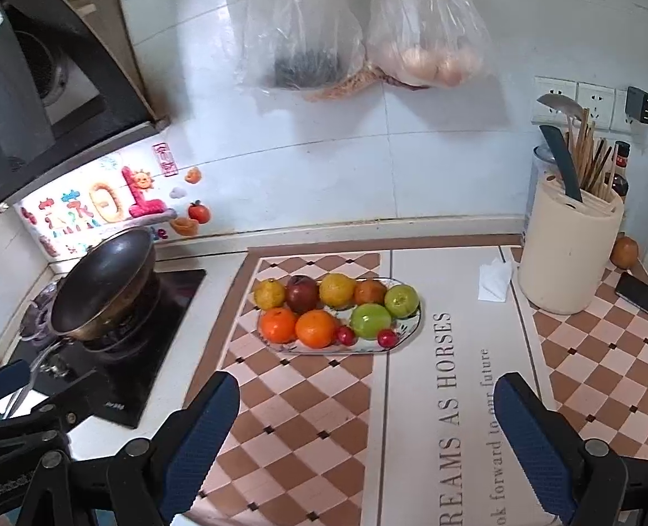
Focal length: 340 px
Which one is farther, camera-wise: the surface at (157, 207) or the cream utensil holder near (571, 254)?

The surface at (157, 207).

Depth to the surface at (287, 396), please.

49.0 centimeters.

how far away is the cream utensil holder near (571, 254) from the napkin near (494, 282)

16.0 centimeters.

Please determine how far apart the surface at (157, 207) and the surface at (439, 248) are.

65.9 centimeters.

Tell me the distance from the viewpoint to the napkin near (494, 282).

54.7 centimeters.

